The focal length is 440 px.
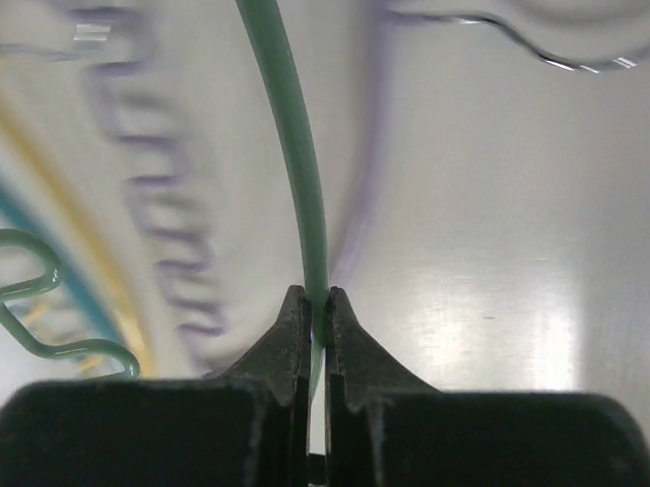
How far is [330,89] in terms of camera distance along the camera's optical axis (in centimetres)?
15.8

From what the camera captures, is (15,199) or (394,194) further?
(15,199)

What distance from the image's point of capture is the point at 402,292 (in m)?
0.205

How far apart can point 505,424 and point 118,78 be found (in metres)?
0.193

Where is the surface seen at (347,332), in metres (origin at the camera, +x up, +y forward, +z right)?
(-0.020, 0.100, 0.005)

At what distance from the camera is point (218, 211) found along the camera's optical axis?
0.205 m

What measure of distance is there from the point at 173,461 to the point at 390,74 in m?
0.143

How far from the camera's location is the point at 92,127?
0.196 meters

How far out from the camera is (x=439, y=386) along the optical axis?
238 millimetres

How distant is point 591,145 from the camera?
14.6cm

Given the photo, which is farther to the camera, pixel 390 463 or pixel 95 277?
pixel 95 277

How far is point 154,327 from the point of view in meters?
0.272

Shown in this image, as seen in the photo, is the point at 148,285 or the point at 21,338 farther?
the point at 21,338

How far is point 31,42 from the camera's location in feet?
0.585

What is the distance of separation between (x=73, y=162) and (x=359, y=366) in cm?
19.3

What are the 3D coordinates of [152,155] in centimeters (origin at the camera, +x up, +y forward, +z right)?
(3.9, 19.6, -7.7)

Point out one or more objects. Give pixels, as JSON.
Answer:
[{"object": "green hanger", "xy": [298, 152]}]

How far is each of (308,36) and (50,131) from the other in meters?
0.136
